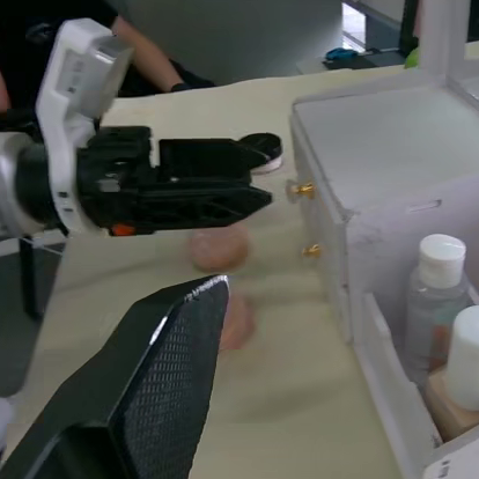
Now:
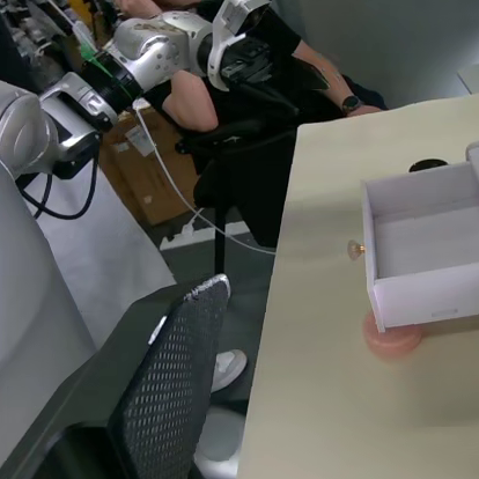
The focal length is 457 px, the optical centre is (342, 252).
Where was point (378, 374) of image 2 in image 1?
hidden
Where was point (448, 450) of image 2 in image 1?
[283, 464]
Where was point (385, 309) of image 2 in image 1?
hidden
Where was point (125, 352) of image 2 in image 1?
on the gripper
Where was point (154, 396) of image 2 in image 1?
on the gripper
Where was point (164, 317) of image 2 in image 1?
on the gripper
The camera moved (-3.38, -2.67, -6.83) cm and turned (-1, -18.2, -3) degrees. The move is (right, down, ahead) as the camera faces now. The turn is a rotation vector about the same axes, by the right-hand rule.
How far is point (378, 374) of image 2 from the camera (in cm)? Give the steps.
Same point in image 1: hidden, so can't triangulate
Estimated depth ≈ 38.4 cm
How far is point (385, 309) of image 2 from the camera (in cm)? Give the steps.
Same point in image 1: hidden, so can't triangulate
Estimated depth ≈ 31.7 cm
